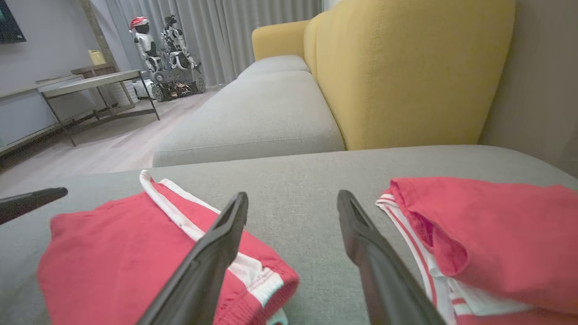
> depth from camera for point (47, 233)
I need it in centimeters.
approx. 28.9 centimeters
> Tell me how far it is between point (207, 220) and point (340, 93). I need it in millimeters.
approx. 575 millimeters
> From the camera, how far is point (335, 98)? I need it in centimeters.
approx. 75.6 centimeters
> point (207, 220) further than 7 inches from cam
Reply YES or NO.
YES
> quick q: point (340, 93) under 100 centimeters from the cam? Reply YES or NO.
YES
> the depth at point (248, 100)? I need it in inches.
approx. 32.2 inches
